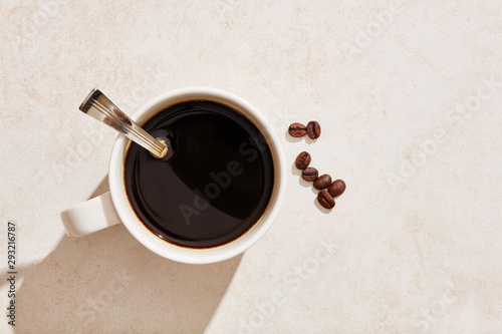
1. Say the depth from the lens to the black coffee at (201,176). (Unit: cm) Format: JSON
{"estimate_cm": 33.4}
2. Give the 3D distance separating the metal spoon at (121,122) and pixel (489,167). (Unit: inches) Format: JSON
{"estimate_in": 9.6}
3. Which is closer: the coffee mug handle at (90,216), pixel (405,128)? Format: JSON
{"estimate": "coffee mug handle at (90,216)"}
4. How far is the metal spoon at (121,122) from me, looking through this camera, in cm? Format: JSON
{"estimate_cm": 28.7}
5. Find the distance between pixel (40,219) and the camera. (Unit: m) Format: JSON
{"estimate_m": 0.378}
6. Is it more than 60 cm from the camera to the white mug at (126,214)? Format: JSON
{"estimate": false}
